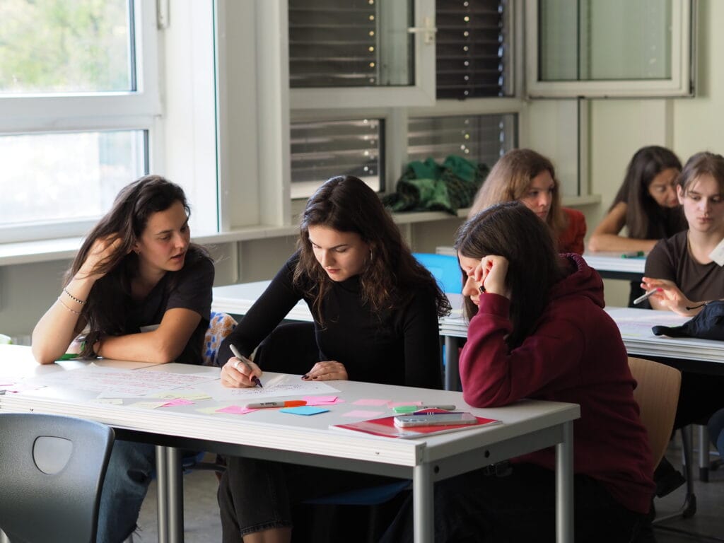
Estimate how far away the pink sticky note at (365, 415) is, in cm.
369.6
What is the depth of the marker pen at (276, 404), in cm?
381.0
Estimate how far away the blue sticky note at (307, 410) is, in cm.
373.5
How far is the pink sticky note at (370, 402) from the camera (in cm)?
387.1
